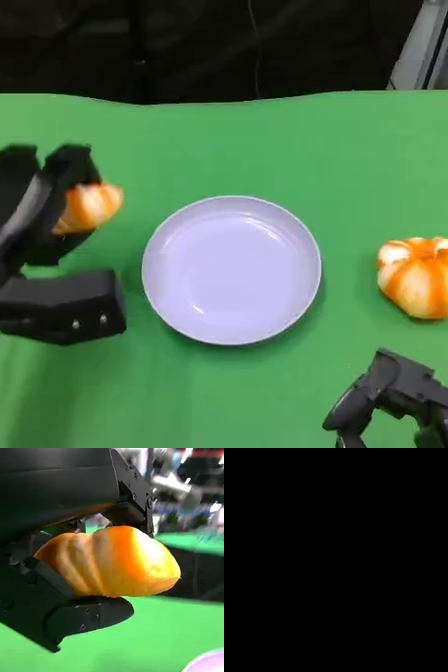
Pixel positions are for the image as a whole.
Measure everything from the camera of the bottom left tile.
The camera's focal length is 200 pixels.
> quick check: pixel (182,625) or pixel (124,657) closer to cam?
Pixel (124,657).
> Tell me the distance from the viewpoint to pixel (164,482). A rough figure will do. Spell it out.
One hundred twenty-seven centimetres.
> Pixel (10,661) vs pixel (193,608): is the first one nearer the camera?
Yes.
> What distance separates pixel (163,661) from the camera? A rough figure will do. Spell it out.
Twenty-four centimetres.
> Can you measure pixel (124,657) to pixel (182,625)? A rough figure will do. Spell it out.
Thirteen centimetres.
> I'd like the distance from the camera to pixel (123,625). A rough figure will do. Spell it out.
Thirty-two centimetres.
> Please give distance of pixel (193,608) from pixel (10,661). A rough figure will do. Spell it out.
Thirty-two centimetres.
